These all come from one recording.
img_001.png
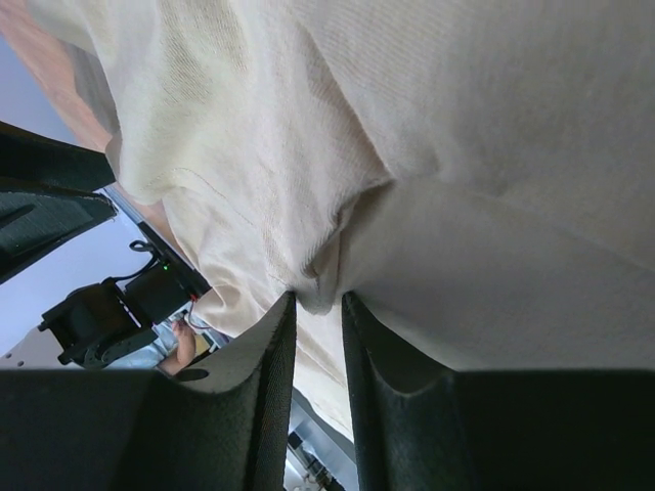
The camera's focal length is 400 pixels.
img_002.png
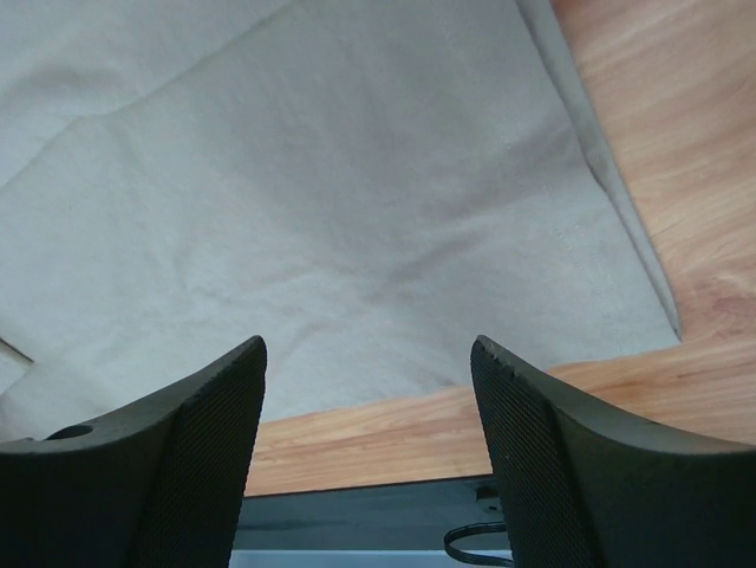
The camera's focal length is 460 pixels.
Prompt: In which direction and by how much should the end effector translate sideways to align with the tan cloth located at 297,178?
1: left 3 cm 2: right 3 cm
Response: 1: left 3 cm

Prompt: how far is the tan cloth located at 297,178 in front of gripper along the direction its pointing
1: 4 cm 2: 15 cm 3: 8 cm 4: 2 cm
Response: 3: 8 cm

